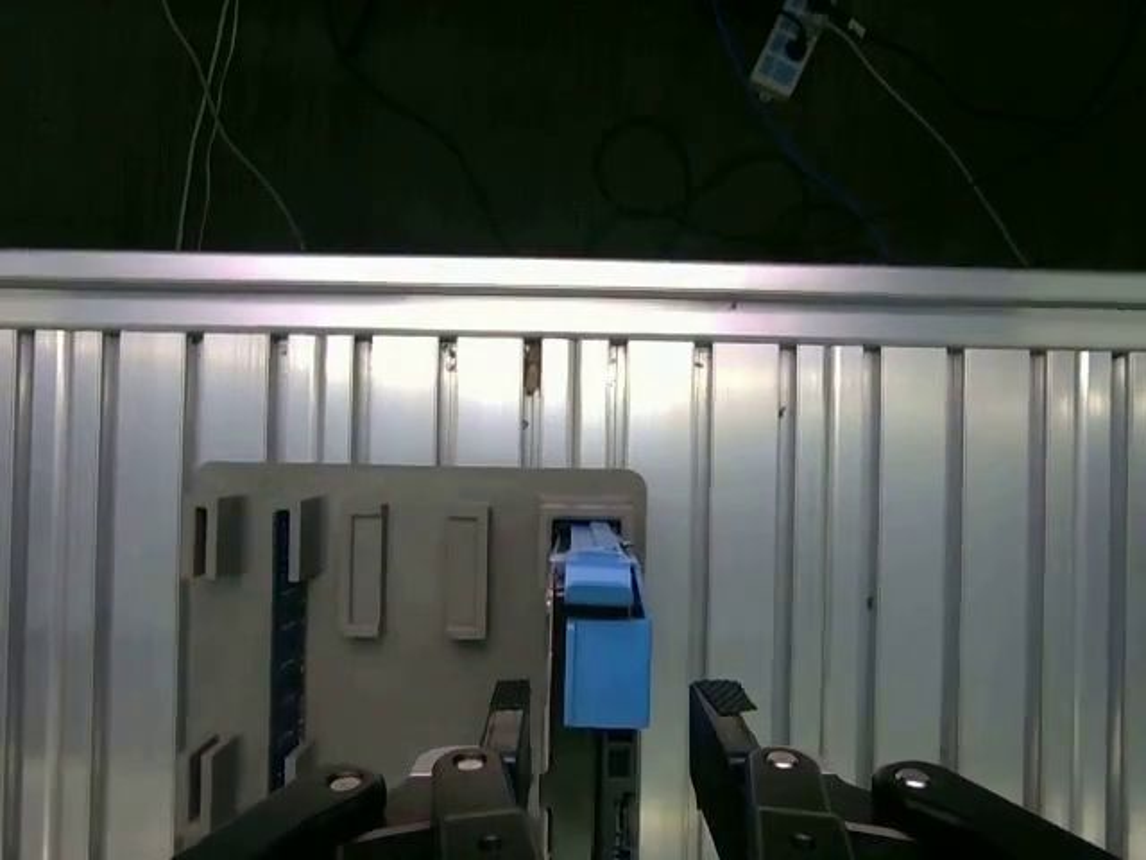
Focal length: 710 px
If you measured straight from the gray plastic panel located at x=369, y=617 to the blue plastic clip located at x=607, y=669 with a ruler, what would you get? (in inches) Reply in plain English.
Straight line: 6.9 inches.
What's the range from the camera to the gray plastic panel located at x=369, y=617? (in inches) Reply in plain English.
Approximately 12.4 inches.
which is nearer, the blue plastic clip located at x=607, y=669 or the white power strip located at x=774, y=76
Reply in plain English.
The blue plastic clip is closer.
